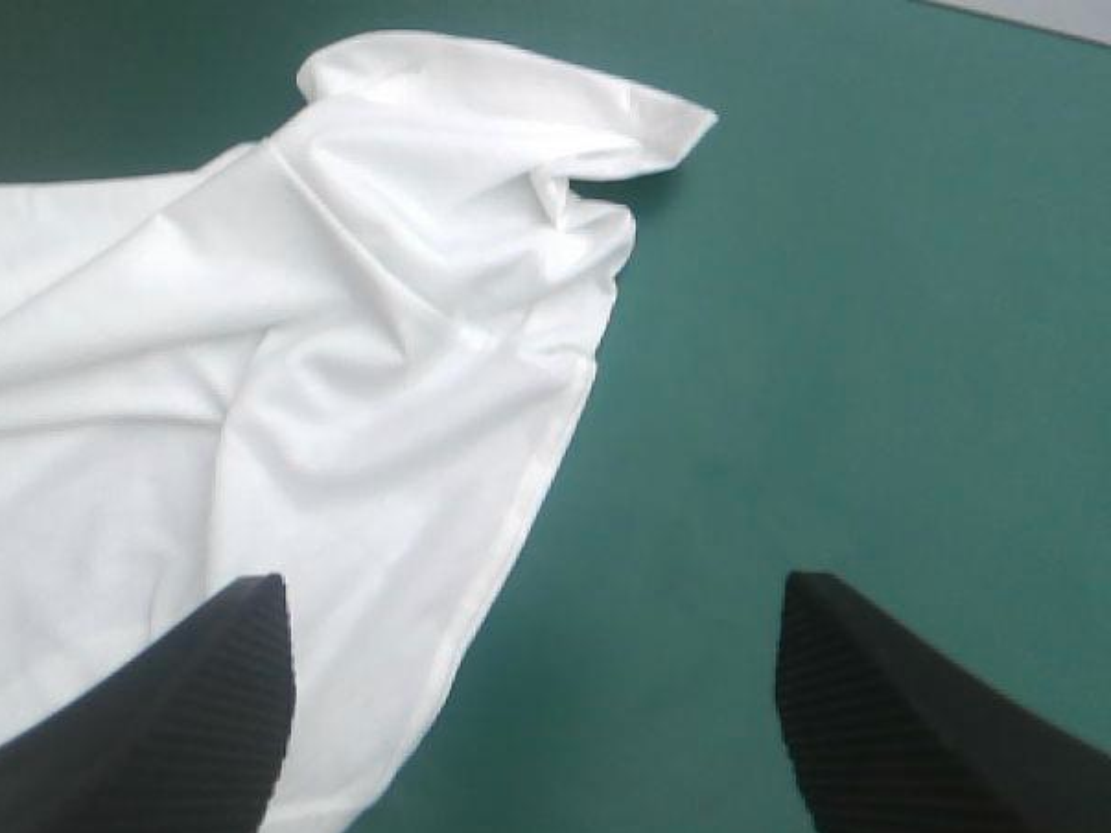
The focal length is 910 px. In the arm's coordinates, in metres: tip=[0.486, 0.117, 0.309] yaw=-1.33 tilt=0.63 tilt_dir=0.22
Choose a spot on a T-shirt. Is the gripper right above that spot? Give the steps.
T-shirt: pixel (301, 369)
Where the gripper would land: (507, 645)
Gap right in the picture ≈ -0.079 m
Gap up in the picture ≈ 0.098 m
Picture right, in the arm's axes = (cos(yaw), sin(yaw)) = (cos(-1.33), sin(-1.33)) = (0.238, -0.971)
Picture up, in the arm's axes = (-sin(yaw), cos(yaw)) = (0.971, 0.238)
Move = gap right × picture right + gap up × picture up = -0.079 × (0.238, -0.971) + 0.098 × (0.971, 0.238) = (0.076, 0.100) m
Target = tip + move = (0.486, 0.117) + (0.076, 0.100) = (0.562, 0.217) m
Length of the move = √(0.076² + 0.100²) = 0.126 m
Lined up (within 0.02 m)? 0.126 ≥ 0.02, so no
